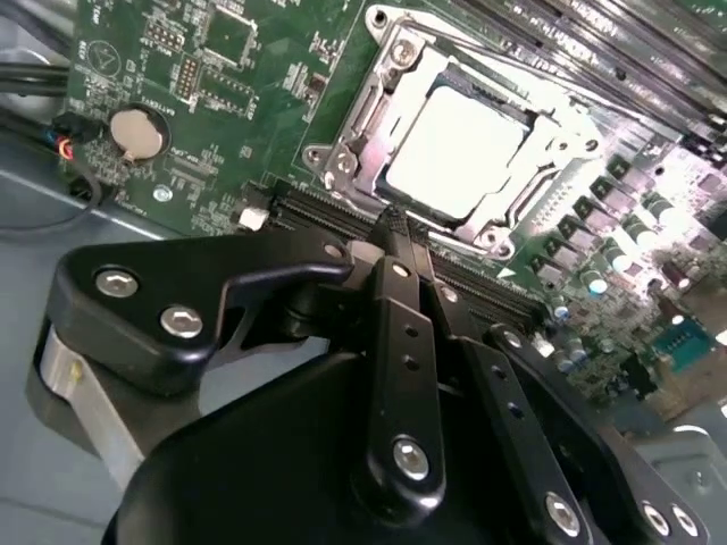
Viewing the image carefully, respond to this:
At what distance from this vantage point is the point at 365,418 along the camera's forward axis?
0.223 feet

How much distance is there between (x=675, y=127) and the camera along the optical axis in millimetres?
166

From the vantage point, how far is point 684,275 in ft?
0.639

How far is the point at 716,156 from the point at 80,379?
202mm

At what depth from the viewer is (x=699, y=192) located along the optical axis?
18.3cm

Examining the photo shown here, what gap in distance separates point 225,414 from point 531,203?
0.156m

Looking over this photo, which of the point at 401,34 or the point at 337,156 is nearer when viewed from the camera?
the point at 401,34

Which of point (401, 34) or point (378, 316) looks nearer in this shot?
point (378, 316)

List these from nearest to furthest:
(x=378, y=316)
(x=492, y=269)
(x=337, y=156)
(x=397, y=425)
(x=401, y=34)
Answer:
1. (x=397, y=425)
2. (x=378, y=316)
3. (x=401, y=34)
4. (x=337, y=156)
5. (x=492, y=269)

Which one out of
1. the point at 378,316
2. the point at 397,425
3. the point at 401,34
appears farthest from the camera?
the point at 401,34

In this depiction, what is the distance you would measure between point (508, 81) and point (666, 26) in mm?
52

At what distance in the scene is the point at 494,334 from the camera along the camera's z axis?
0.380 ft

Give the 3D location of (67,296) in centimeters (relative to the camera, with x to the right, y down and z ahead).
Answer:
(-4.5, 0.4, 6.8)

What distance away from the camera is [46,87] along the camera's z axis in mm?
180

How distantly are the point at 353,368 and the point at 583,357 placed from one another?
0.196 m

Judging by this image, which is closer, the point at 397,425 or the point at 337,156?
the point at 397,425

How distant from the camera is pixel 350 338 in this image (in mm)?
104

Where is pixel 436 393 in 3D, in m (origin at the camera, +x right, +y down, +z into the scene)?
(0.013, 0.021, 0.078)

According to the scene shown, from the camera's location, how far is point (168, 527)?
0.049 metres

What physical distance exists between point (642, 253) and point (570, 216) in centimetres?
4.1

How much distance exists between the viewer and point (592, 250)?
0.200 m

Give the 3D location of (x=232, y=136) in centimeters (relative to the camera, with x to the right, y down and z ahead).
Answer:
(-5.1, -5.3, 17.9)

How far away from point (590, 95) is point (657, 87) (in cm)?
2.3
